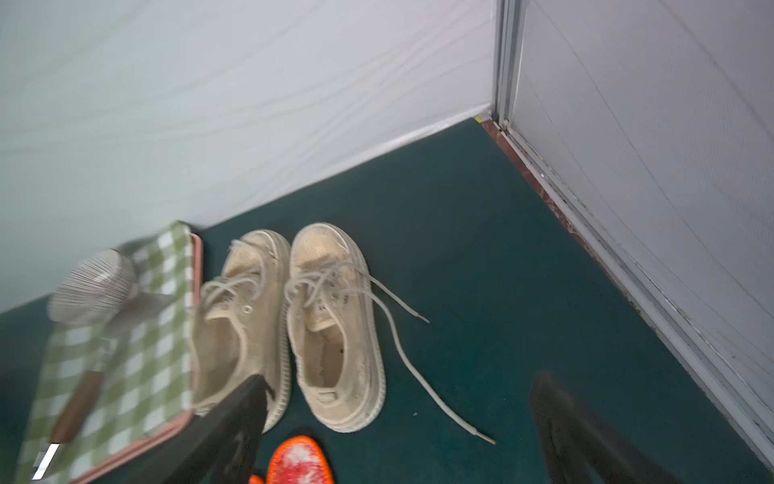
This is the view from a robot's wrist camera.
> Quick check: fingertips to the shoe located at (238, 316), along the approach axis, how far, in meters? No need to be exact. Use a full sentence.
Depth-wise, along the approach, the shoe located at (238, 316) lies in front of the fingers by 0.18 meters.
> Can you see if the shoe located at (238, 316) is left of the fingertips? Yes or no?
yes
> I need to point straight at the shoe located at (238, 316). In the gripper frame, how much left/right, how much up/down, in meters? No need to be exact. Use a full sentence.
To line the gripper up with the shoe located at (238, 316) in its own frame, it should move 0.18 meters to the left and 0.13 meters down.
